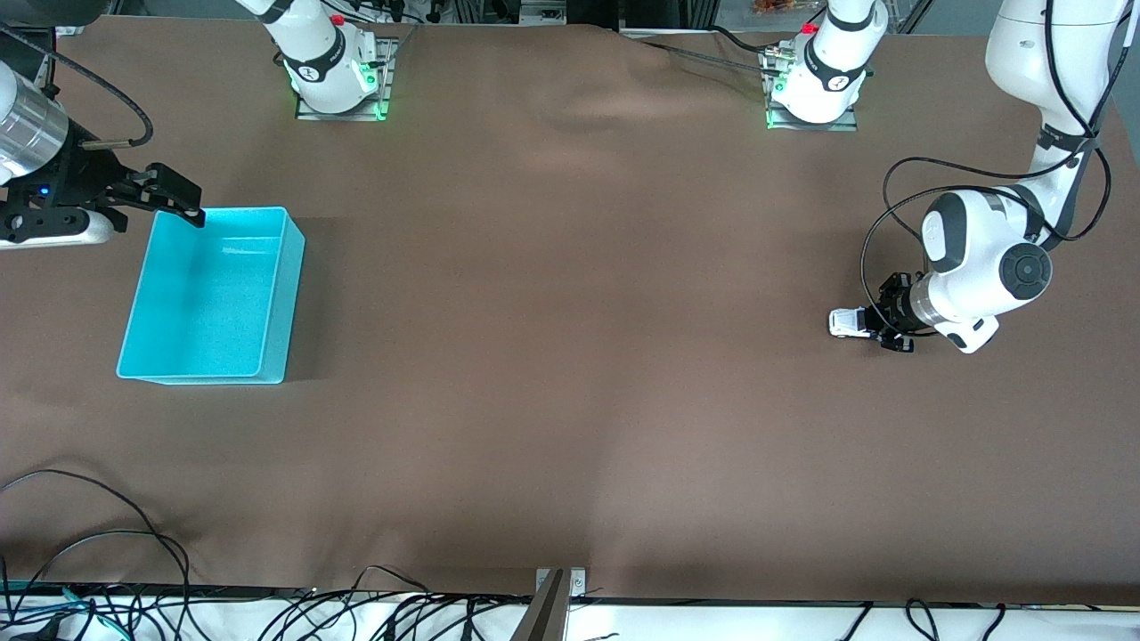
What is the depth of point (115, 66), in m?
1.296
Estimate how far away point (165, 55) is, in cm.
130.3
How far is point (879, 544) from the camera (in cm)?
97.8
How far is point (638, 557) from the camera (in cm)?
97.1
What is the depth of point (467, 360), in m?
1.078
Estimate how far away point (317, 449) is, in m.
1.026
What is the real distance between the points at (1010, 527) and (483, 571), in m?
0.898
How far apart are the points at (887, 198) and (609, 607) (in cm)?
95.8
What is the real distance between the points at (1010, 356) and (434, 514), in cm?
109.3
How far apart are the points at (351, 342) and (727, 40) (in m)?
1.043
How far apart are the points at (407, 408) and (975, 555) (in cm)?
100.6
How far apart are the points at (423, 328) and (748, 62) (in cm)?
91.3
